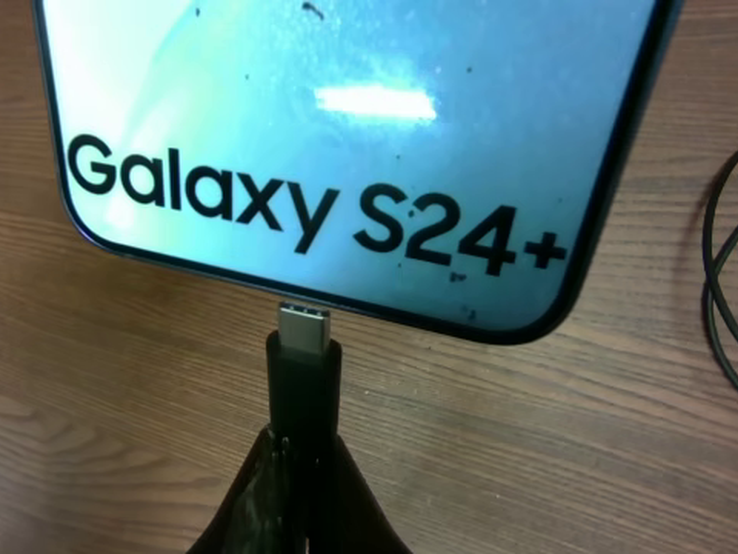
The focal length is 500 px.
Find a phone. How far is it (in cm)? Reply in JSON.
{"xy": [334, 140], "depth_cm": 5.7}
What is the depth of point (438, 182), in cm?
5.5
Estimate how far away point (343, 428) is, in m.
0.34
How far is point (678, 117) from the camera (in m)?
0.32
